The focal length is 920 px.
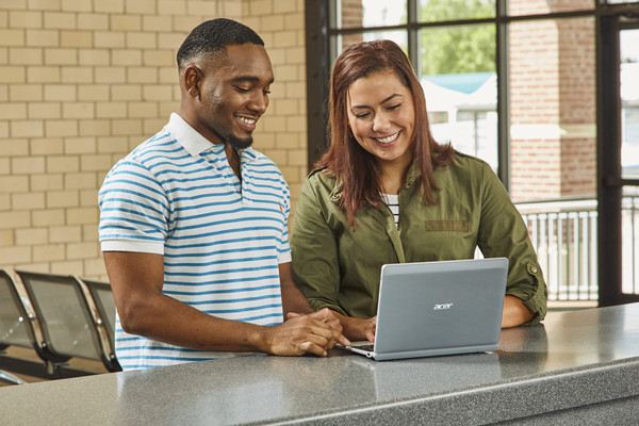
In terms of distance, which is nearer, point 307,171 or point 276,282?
point 276,282

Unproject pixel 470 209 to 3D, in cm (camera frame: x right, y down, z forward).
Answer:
(40, -1, 247)

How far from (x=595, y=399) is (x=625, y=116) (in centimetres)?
444

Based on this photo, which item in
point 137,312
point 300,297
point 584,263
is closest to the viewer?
point 137,312

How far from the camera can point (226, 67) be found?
2.10 m

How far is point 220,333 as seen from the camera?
1.97 meters

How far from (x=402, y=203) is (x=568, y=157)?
4.16 metres

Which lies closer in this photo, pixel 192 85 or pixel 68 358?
pixel 192 85

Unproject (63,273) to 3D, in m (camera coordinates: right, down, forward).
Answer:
(-1.83, 0.43, 6.60)

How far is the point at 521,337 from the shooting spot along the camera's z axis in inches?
89.4

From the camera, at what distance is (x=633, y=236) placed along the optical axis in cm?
603

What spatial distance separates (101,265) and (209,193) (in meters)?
4.82

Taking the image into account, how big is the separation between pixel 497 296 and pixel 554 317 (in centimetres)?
66

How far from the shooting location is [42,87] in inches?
255

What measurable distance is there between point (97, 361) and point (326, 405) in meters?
3.35

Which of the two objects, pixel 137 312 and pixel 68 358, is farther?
pixel 68 358

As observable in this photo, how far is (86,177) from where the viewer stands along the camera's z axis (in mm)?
6621

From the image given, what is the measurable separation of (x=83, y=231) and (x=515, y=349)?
4.98 meters

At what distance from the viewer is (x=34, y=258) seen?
6469 mm

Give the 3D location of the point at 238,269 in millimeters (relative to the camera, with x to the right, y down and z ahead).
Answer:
(-184, 128, 2082)

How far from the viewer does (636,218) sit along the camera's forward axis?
6.01m

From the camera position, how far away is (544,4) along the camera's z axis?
20.6ft

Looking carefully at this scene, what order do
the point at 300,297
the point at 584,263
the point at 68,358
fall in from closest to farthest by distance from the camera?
1. the point at 300,297
2. the point at 68,358
3. the point at 584,263
